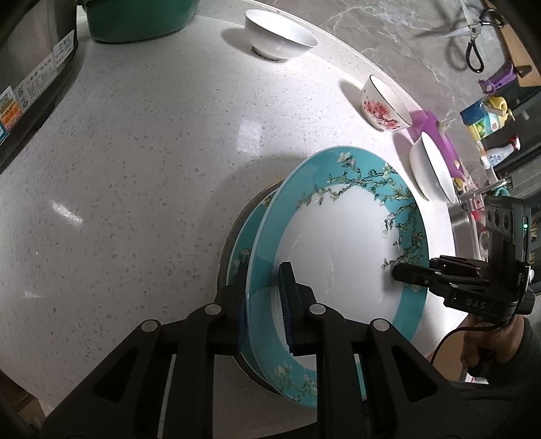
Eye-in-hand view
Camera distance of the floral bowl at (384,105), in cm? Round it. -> Approx. 27 centimetres.
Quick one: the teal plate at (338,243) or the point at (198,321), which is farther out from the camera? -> The teal plate at (338,243).
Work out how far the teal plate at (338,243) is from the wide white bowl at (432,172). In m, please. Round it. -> Approx. 0.26 metres.
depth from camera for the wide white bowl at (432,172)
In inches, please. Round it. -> Approx. 11 inches.
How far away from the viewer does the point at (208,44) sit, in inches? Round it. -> Approx. 8 inches.
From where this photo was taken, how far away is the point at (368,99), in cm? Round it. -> Approx. 29 centimetres.
